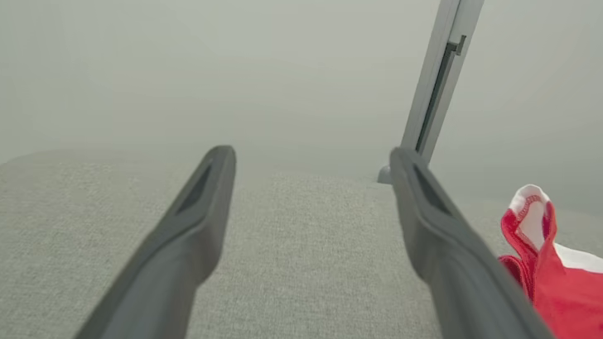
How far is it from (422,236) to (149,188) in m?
0.379

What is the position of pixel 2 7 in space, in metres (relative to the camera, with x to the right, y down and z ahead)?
(-0.546, -0.296, 0.736)

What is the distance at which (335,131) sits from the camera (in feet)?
2.587

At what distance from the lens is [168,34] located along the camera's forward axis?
2.389ft

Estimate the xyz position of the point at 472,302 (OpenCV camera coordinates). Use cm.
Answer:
(2.8, 2.2, 6.7)

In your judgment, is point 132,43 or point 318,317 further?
point 132,43

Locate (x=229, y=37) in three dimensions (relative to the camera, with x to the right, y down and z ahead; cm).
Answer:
(-12.9, -23.7, 71.9)

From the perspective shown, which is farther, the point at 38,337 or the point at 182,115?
the point at 182,115

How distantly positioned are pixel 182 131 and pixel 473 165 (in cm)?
58.3

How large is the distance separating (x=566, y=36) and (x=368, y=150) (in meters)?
0.402

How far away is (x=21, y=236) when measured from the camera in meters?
0.335

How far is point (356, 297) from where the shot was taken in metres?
0.308

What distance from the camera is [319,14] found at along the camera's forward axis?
26.83 inches

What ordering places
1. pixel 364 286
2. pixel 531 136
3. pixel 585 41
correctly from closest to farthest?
pixel 364 286, pixel 585 41, pixel 531 136

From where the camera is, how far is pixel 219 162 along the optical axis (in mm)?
100

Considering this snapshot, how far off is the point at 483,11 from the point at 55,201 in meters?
0.663

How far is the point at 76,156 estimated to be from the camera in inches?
18.95

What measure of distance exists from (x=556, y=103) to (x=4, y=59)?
1049mm

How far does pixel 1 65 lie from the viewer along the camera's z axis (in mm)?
799

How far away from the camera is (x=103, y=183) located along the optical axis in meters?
0.417

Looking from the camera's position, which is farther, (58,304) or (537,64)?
(537,64)

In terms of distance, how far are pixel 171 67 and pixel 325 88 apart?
29.1 centimetres

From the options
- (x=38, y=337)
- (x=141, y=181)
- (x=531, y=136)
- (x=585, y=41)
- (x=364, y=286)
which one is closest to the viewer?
(x=38, y=337)
